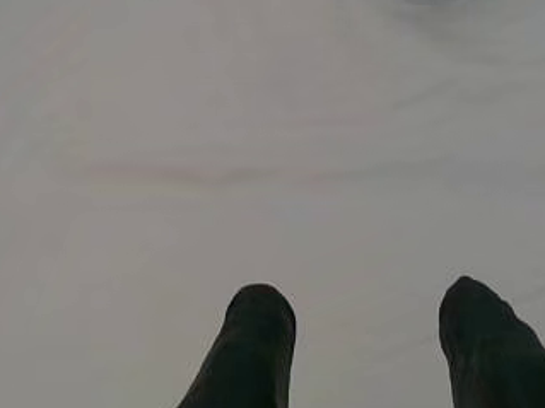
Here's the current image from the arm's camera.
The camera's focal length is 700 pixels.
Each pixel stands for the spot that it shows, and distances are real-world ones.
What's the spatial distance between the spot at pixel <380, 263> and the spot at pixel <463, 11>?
About 153 mm
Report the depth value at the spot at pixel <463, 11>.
About 339 mm
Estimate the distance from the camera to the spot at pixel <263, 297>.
About 104 mm
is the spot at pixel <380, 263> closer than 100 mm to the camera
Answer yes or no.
No
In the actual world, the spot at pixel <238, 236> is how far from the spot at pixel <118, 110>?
About 152 mm
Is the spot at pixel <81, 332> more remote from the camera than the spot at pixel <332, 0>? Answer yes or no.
No
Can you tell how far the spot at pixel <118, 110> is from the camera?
About 409 mm
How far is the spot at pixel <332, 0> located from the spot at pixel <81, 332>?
About 227 mm
